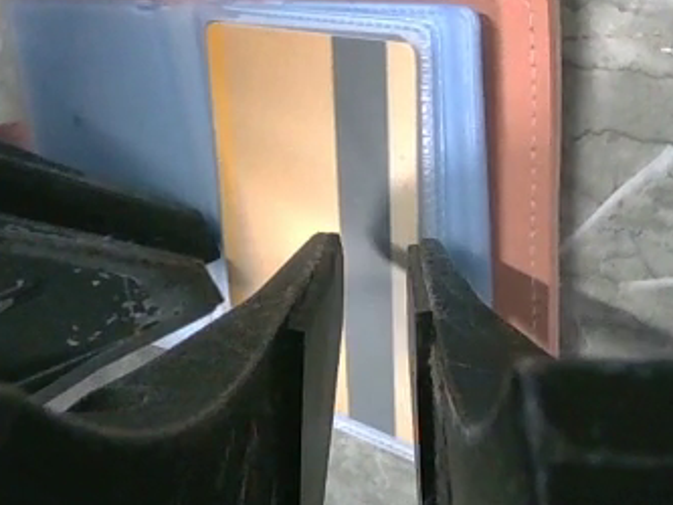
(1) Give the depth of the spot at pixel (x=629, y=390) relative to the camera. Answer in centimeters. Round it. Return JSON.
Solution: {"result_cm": 3}
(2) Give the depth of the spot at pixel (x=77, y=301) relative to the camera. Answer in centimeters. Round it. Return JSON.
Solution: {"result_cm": 17}
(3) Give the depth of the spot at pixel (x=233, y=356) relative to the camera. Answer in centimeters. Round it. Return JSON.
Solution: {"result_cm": 9}
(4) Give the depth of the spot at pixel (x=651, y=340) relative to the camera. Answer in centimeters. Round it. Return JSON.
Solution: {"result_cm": 14}
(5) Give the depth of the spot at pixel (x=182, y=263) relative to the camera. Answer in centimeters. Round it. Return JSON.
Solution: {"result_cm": 17}
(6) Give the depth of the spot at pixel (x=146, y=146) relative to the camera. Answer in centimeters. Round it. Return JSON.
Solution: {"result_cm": 20}
